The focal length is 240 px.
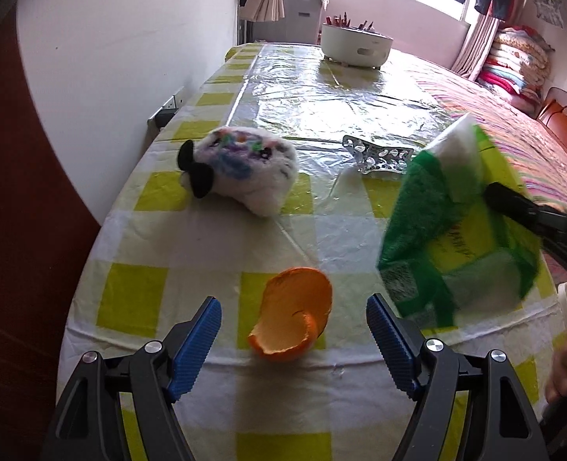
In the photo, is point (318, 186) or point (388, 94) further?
point (388, 94)

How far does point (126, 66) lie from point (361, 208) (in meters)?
0.569

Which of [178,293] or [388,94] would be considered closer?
[178,293]

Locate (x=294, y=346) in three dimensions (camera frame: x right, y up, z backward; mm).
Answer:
(5, -58, -111)

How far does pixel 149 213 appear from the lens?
0.643ft

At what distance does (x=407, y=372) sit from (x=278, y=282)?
0.082 metres

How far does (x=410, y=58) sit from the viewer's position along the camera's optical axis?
89.5 cm

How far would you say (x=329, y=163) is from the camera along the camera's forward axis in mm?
251

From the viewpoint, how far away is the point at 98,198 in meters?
0.380

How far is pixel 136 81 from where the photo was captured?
1.368 feet

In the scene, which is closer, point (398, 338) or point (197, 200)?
point (398, 338)

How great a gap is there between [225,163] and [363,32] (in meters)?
0.629

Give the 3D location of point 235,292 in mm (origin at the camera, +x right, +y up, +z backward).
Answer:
(-33, -42, -159)

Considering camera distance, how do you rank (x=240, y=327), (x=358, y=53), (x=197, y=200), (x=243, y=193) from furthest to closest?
1. (x=358, y=53)
2. (x=197, y=200)
3. (x=243, y=193)
4. (x=240, y=327)

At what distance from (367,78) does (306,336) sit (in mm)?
618

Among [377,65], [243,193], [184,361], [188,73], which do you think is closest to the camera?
[184,361]

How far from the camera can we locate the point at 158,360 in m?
0.066

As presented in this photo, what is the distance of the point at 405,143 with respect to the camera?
0.301m

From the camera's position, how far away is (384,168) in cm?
24.5

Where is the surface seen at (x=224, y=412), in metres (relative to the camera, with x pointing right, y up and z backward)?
(-0.036, -0.107, -0.109)

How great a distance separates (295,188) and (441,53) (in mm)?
3062

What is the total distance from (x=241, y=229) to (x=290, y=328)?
0.096 metres

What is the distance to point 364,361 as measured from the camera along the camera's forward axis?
0.132 metres
